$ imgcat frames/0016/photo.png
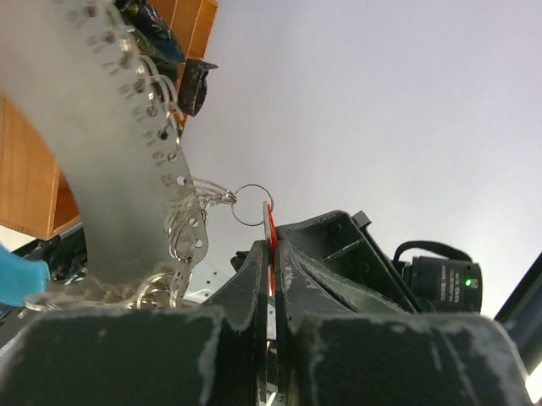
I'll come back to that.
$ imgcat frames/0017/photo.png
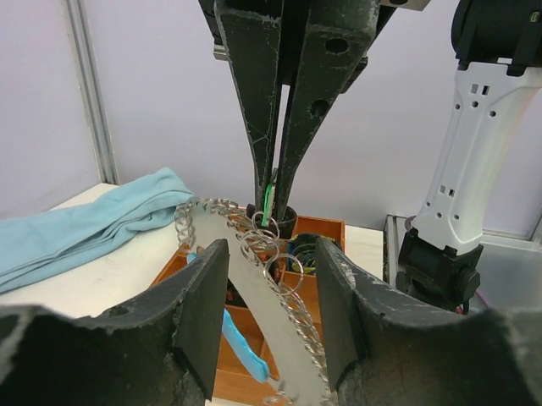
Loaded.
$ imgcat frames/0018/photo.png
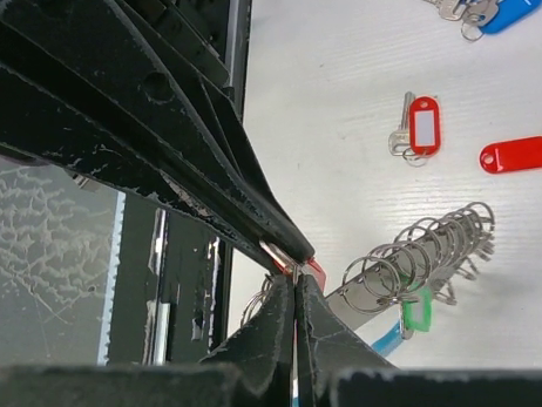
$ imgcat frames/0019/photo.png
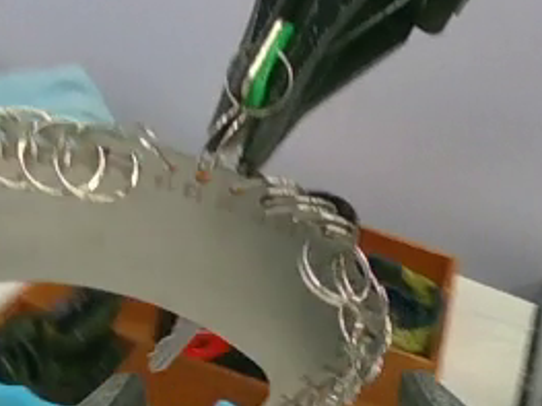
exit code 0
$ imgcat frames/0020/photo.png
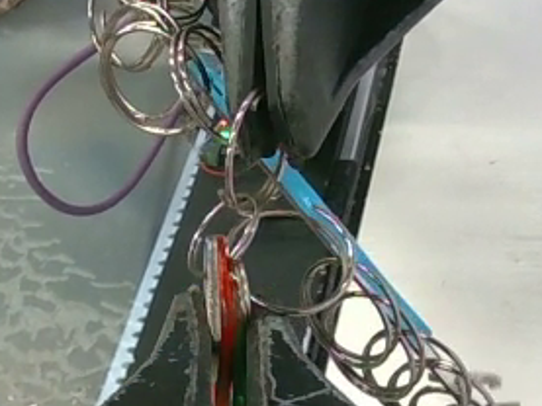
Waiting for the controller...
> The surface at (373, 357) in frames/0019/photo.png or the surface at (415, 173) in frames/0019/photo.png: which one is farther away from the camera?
The surface at (415, 173) in frames/0019/photo.png.
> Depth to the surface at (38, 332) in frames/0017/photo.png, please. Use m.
0.033m from the camera.
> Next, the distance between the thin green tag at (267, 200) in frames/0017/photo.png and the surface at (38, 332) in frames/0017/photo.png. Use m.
About 0.143m apart.
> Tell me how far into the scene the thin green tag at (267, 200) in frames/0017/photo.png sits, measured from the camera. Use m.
Maybe 0.174m.
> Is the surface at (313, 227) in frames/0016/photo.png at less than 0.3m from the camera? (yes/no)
yes
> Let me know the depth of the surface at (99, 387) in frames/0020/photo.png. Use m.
The camera is 0.485m from the surface at (99, 387) in frames/0020/photo.png.
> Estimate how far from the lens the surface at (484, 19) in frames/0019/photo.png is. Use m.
It's roughly 0.733m from the lens.
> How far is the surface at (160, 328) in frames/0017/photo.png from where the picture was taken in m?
The camera is 0.061m from the surface at (160, 328) in frames/0017/photo.png.
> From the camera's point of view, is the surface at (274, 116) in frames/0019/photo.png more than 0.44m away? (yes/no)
no
